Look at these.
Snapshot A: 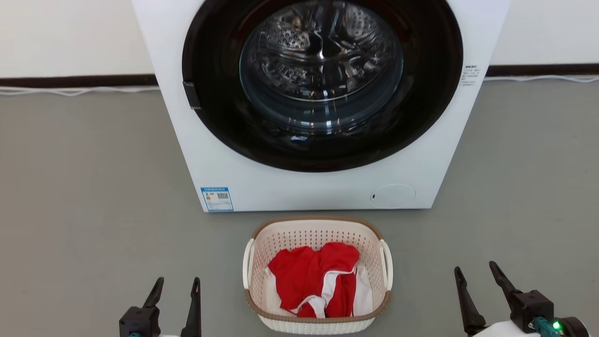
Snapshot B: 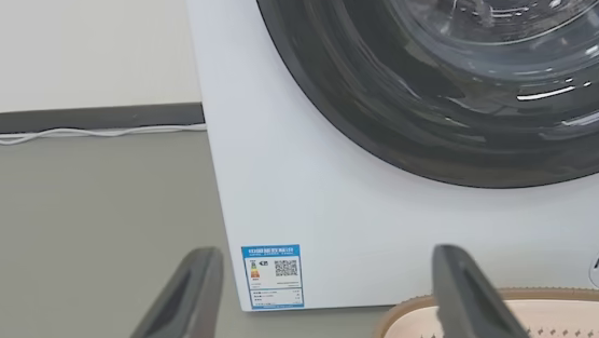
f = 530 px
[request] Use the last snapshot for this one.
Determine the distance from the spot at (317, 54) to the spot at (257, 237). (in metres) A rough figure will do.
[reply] 0.26 metres
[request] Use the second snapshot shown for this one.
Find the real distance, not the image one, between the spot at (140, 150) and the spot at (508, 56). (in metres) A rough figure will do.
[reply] 0.84 metres
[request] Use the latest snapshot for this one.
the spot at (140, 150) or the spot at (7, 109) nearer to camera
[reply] the spot at (140, 150)
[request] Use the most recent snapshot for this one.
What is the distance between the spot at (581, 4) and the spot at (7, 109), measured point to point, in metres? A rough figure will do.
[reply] 1.31 metres
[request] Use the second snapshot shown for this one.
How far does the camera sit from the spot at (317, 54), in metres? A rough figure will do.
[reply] 0.48 metres
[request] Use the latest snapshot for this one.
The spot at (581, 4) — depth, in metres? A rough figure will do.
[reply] 0.50 metres
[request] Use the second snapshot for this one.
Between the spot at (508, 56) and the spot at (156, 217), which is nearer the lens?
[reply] the spot at (508, 56)
